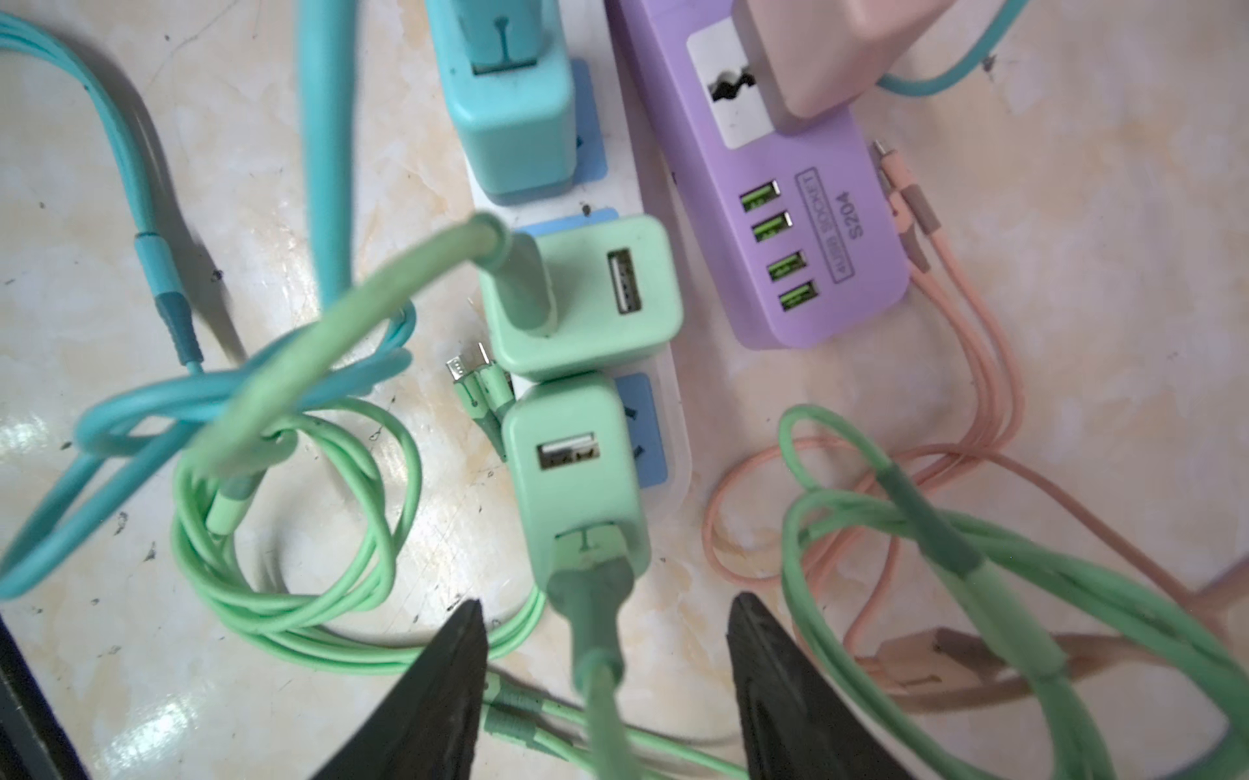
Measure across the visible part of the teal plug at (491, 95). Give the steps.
True span ≈ 2.6 cm
Opposite edges: (446, 105), (574, 79)
Apparent span = √((574 − 446)² + (105 − 79)²) = 131 px
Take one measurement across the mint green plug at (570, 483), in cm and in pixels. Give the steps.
True span ≈ 2.5 cm
Opposite edges: (516, 494), (634, 471)
Apparent span = √((634 − 516)² + (494 − 471)²) = 120 px
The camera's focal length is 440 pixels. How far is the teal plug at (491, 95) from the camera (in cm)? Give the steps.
Distance from the camera = focal length × true span ÷ apparent span = 440 × 2.6 ÷ 131 = 8.7 cm
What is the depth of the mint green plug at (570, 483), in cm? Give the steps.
Distance from the camera = focal length × true span ÷ apparent span = 440 × 2.5 ÷ 120 = 9.2 cm
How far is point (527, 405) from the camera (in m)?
0.09
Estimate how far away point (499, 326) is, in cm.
8.9
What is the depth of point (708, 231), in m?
0.15
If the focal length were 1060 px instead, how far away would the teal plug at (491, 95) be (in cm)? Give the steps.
Distance from the camera = focal length × true span ÷ apparent span = 1060 × 2.6 ÷ 131 = 21.0 cm
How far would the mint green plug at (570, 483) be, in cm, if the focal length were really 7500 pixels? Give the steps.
Distance from the camera = focal length × true span ÷ apparent span = 7500 × 2.5 ÷ 120 = 156.2 cm
